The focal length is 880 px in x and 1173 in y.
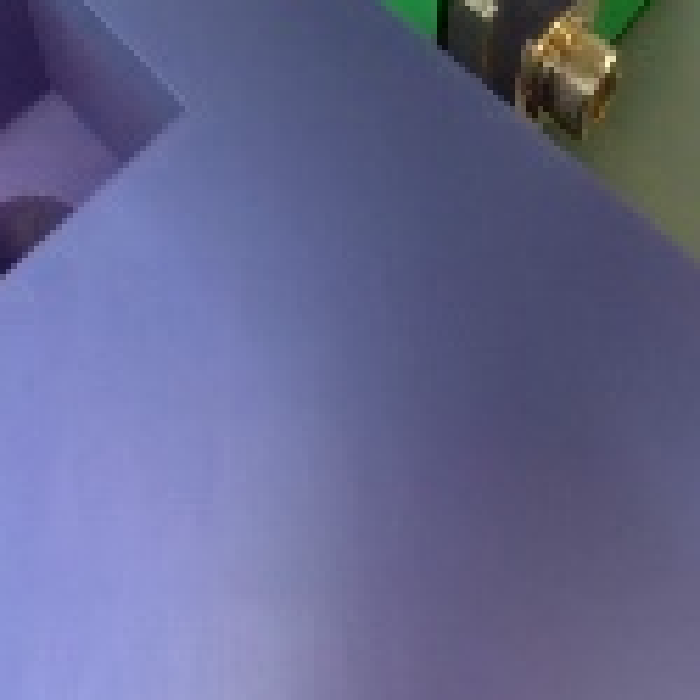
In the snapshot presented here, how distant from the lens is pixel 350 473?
73mm

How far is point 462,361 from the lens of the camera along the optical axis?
7.7 centimetres

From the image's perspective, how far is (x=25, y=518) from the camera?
0.071m

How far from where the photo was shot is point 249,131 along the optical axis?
8.9 centimetres

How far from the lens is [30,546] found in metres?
0.070

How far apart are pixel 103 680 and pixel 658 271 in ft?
0.180

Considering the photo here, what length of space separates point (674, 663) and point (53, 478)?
50 mm

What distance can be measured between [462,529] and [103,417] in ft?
0.102

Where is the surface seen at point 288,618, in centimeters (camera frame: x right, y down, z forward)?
(-0.5, 1.5, 6.8)

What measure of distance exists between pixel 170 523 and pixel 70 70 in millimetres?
60

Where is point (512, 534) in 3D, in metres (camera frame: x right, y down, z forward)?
(0.013, 0.011, 0.070)

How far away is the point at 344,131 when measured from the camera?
8.9cm

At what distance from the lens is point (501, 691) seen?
6.5cm

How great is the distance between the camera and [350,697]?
65 mm

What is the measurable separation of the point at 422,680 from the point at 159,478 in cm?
2.5

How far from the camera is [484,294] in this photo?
0.080 metres

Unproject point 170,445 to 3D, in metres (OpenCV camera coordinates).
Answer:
(-0.015, 0.006, 0.074)
